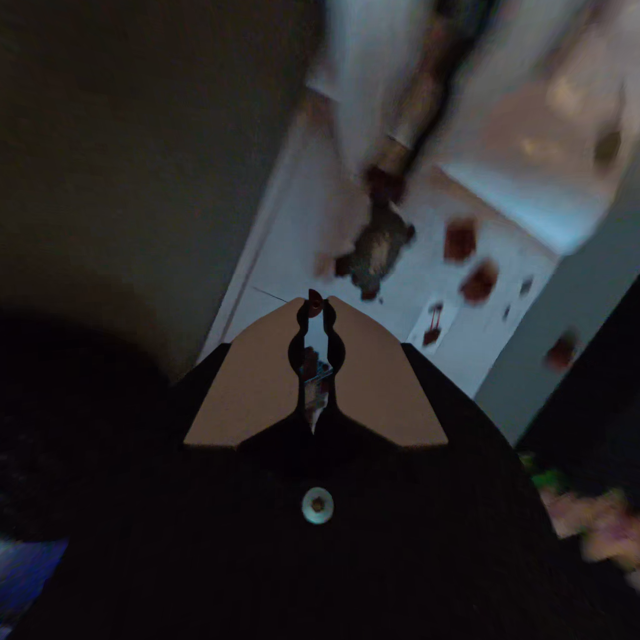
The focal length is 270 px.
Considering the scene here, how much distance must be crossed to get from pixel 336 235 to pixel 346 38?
7.7 cm

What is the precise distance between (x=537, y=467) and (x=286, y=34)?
0.293 metres

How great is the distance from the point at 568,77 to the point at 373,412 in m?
0.209

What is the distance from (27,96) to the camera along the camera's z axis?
0.378ft

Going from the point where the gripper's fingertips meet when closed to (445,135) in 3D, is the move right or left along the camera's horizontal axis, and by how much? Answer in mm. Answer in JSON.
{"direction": "right", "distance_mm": 49}

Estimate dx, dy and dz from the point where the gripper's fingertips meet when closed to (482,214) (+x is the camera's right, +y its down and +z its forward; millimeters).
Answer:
(97, -51, 14)

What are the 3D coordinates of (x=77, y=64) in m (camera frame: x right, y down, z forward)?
(-0.104, -0.109, 0.115)

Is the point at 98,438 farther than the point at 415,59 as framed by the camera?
Yes

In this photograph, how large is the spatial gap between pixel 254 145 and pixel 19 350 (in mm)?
145

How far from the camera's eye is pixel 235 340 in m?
0.096

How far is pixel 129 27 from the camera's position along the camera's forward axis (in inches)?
4.51

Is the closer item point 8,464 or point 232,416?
point 232,416

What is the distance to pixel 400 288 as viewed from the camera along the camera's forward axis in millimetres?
162

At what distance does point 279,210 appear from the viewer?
14.1 centimetres

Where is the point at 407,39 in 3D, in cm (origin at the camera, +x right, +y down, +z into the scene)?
(2.6, -8.5, 8.1)

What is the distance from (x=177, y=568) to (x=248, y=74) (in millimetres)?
174

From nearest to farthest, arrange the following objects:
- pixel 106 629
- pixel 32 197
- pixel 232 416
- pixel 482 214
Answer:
pixel 106 629
pixel 232 416
pixel 32 197
pixel 482 214

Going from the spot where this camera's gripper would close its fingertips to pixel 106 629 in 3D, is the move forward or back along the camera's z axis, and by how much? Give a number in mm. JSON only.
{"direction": "back", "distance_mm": 107}

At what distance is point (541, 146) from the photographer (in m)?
0.148

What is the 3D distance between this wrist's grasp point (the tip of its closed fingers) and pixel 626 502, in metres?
0.198

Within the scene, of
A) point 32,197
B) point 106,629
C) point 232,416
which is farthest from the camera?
point 32,197

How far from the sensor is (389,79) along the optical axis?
0.088m

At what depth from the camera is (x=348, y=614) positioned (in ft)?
0.125

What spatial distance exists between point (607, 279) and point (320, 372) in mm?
204

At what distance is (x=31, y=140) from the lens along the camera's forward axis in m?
0.119

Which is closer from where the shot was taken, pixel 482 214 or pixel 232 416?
pixel 232 416

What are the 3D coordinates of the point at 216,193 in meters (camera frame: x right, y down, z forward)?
(-0.052, -0.064, 0.135)
